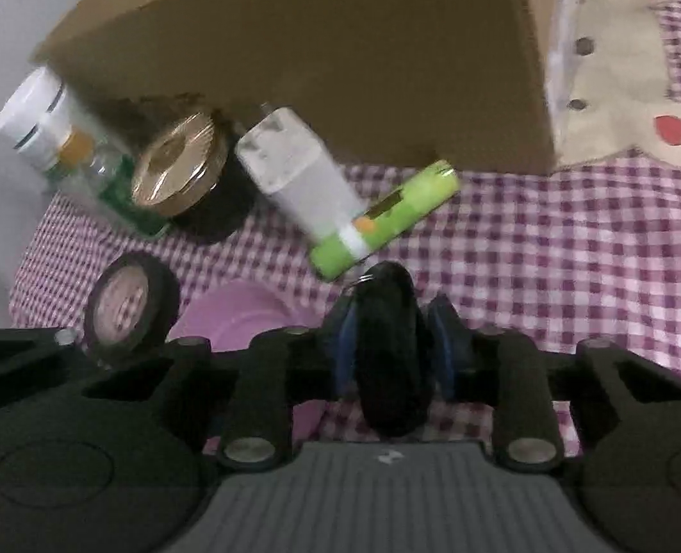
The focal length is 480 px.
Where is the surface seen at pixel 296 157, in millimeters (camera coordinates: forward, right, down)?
(170, -16, -43)

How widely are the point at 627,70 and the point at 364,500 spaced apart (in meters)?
0.239

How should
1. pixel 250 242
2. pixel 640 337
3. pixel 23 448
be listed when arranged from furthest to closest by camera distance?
pixel 250 242 → pixel 640 337 → pixel 23 448

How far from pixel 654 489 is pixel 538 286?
137 mm

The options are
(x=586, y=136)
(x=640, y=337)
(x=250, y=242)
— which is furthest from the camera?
(x=250, y=242)

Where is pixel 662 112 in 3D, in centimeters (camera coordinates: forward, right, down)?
(17.5, 15.0, -7.4)

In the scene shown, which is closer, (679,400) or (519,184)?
(679,400)

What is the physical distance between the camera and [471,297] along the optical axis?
0.185 m

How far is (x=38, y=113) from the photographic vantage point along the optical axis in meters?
0.216

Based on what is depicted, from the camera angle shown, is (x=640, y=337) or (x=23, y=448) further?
(x=640, y=337)

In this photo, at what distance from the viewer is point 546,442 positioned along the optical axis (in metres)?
0.062

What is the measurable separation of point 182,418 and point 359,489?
0.121ft

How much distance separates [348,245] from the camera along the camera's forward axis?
0.647 ft

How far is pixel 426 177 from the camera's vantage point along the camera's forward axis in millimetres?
196

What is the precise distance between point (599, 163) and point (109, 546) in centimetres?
21.2

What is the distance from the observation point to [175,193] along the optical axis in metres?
0.211

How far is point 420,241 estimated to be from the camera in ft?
0.680

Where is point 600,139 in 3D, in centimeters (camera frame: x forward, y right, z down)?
(18.6, 11.7, -6.1)

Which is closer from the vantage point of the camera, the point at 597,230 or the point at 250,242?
the point at 597,230

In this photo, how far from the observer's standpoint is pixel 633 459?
0.051m

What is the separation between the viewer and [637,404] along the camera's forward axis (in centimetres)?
6.4

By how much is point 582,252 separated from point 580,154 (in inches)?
1.98

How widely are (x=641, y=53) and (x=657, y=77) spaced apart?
2.0 centimetres
